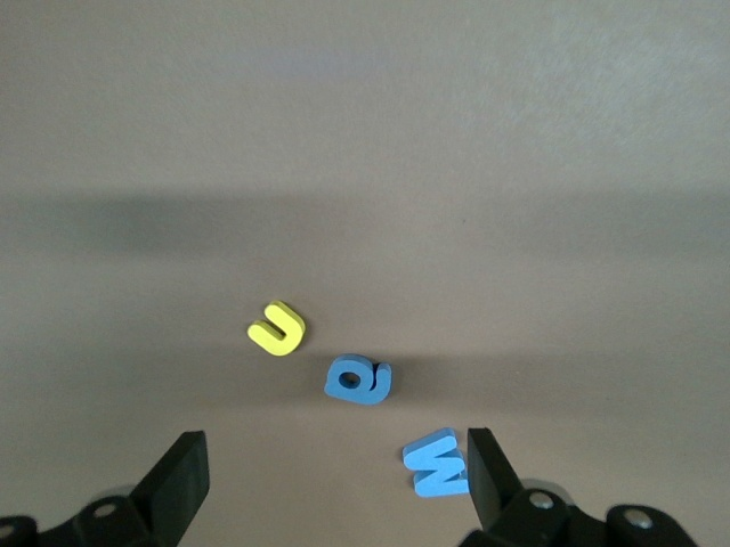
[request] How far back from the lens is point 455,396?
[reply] I'd say 23.7 cm.
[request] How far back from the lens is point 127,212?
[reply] I'd say 22.0 cm.
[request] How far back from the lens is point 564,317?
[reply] I'd say 22.1 cm.
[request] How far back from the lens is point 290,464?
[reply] I'd say 25.4 cm.
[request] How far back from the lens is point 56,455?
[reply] I'd say 26.3 cm.
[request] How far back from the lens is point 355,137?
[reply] I'd say 20.4 cm.
